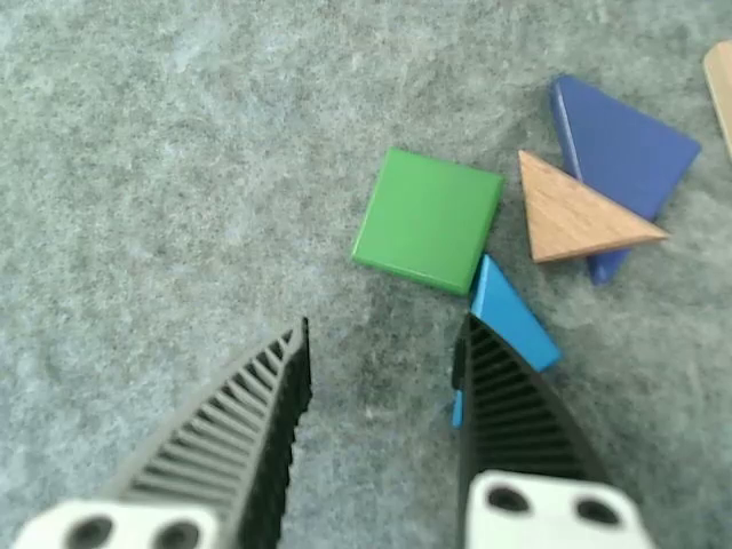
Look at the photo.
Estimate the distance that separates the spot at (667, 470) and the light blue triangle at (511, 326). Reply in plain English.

The 3D distance between the spot at (667, 470) and the light blue triangle at (511, 326) comes to 5.3 centimetres.

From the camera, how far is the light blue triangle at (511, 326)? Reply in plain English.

The photo places the light blue triangle at (511, 326) at a depth of 12.7 centimetres.

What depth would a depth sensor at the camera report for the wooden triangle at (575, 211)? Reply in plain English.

Measured from the camera, the wooden triangle at (575, 211) is 12.6 centimetres away.

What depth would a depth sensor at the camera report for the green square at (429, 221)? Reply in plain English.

From where the picture was taken, the green square at (429, 221) is about 13.6 centimetres away.

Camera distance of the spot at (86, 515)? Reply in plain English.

From where the picture was taken, the spot at (86, 515) is about 7.0 centimetres away.

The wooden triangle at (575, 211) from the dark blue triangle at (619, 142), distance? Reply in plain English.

Between the wooden triangle at (575, 211) and the dark blue triangle at (619, 142), the distance is 2.7 centimetres.

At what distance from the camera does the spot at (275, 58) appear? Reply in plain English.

The z-distance from the camera to the spot at (275, 58) is 15.8 centimetres.

